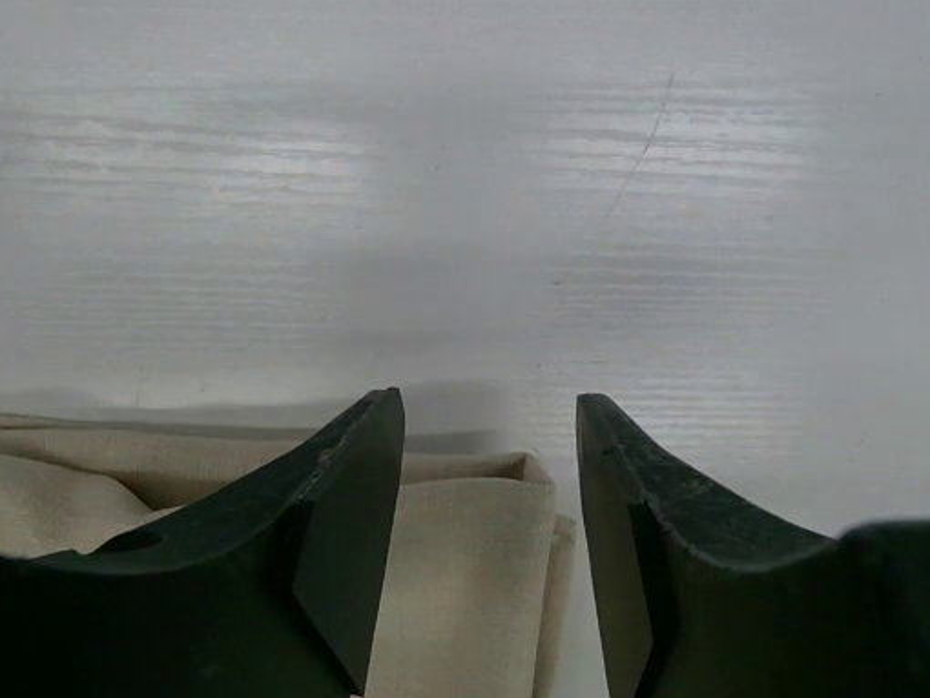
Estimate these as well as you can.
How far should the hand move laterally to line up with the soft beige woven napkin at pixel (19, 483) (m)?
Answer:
Should be 0.134 m left.
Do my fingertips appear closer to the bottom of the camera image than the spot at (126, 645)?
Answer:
No.
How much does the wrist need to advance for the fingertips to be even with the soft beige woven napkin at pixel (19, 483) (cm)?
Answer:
It's 1.1 cm.
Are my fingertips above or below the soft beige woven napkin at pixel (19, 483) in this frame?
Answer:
The fingertips appear above the soft beige woven napkin at pixel (19, 483) in the frame.
